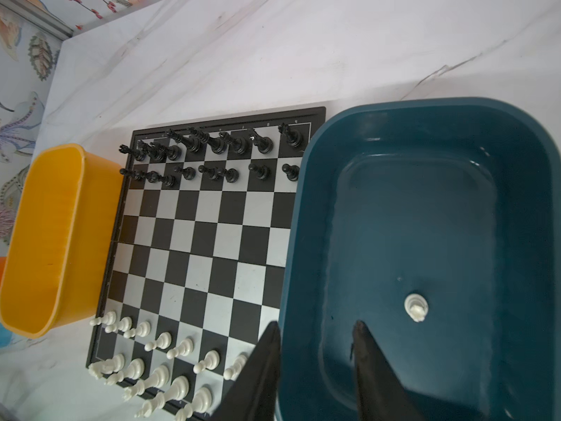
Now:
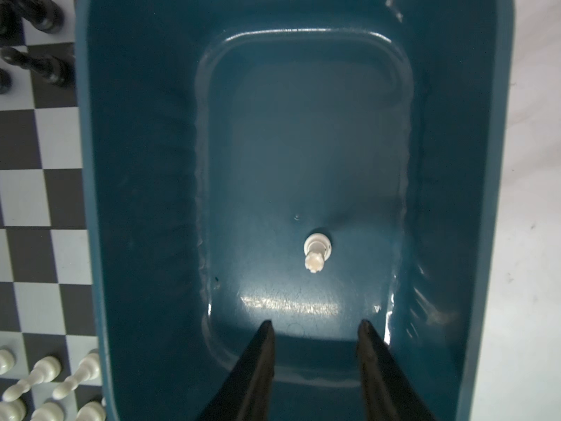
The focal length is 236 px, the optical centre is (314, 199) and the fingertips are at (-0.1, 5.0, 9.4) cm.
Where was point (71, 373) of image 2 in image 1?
[226, 366]
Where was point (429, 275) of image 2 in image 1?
[519, 342]
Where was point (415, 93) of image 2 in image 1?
[499, 199]
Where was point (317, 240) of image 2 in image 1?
[416, 299]
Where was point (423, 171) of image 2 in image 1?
[509, 255]
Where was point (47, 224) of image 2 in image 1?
[236, 258]
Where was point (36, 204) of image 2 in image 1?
[233, 245]
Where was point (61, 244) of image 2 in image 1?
[241, 273]
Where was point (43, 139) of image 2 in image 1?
[246, 208]
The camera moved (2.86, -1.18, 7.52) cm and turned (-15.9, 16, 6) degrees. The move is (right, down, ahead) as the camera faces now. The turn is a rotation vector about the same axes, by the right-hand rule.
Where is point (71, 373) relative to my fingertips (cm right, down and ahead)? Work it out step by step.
Same point in image 1: (226, 366)
Lens distortion: small
With the camera's turn undone = (226, 366) rotated by (15.9, -16, -6) degrees = (177, 308)
Disparity in x = 177 - 71 = 106 px
Pixels from centre = 177 - 314 = -137 px
Depth = (focal length × move right - pixels from centre × move ahead) / disparity = (236 × 2.86 - (-137) × 7.52) / 106 = (674.96 - (-1030.24)) / 106 = 1705.2 / 106 = 16.1 cm
Right of the camera ≈ -16.6 cm
Down from the camera ≈ 11.2 cm
From the fingertips = (right, down, depth) - fingertips = (-16.6, 11.2, 16.1) - (-0.1, 5.0, 9.4) = (-16.5, 6.2, 6.7) cm
Is that point where the fingertips would close? no
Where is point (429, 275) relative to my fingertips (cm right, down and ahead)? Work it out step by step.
Same point in image 1: (519, 342)
Lens distortion: small, but non-square pixels can throw off triangulation
Depth by eye ≈ 12.4 cm
Right of the camera ≈ 6.1 cm
Down from the camera ≈ 3.8 cm
From the fingertips = (right, down, depth) - fingertips = (6.1, 3.8, 12.4) - (-0.1, 5.0, 9.4) = (6.2, -1.2, 3.0) cm
Is that point where the fingertips would close? no
